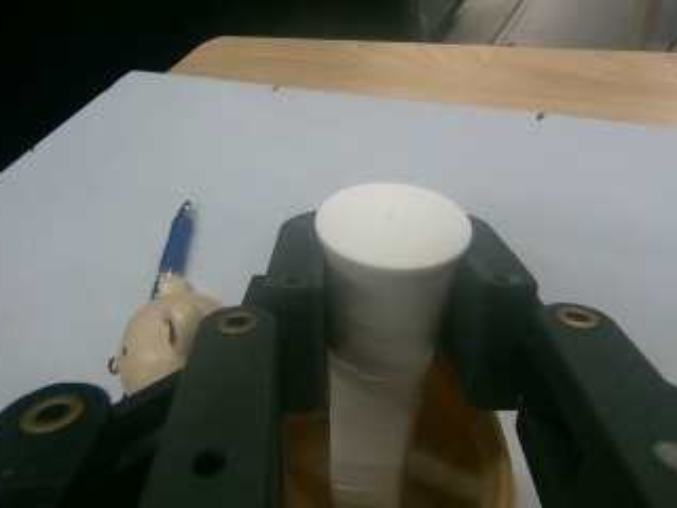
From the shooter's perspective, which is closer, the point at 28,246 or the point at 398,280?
the point at 398,280

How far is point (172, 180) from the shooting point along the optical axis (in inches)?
12.41

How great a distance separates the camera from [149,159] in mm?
342

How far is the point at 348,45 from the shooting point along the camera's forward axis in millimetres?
412

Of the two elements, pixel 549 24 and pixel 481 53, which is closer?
pixel 481 53

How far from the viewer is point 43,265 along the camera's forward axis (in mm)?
294

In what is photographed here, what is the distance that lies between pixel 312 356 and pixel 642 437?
0.155ft

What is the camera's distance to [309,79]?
38.8 centimetres

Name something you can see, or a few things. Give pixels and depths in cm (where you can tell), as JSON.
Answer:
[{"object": "small bear-shaped charm", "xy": [155, 339], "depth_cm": 7.7}, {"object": "white capped tube", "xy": [388, 240]}, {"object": "tan pouch", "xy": [462, 454]}]

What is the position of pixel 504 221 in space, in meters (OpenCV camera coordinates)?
(0.078, -0.015, 0.213)

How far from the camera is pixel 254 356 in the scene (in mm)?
65

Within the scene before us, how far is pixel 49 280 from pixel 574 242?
0.292 meters

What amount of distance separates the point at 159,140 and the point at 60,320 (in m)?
0.160

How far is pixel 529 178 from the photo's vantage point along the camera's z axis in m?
0.225

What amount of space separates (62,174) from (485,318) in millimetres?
385

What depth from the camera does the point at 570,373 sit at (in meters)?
0.061

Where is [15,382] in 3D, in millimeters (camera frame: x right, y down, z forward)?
(-164, 65, 236)

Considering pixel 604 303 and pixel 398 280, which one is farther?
pixel 604 303
